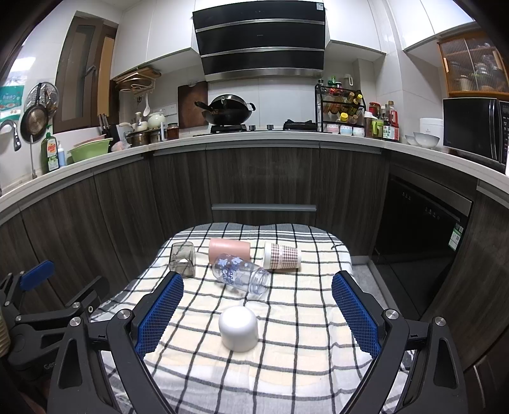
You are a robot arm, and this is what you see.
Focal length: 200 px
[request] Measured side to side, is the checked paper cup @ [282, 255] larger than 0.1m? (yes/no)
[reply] no
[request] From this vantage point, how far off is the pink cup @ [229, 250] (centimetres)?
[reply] Its depth is about 49.7cm.
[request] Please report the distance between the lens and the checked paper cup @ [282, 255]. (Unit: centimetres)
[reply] Its depth is about 47.7cm.
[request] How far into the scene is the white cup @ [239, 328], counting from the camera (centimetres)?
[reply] Maybe 27.0cm.
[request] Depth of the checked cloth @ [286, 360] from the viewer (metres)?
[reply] Estimated at 0.267m.
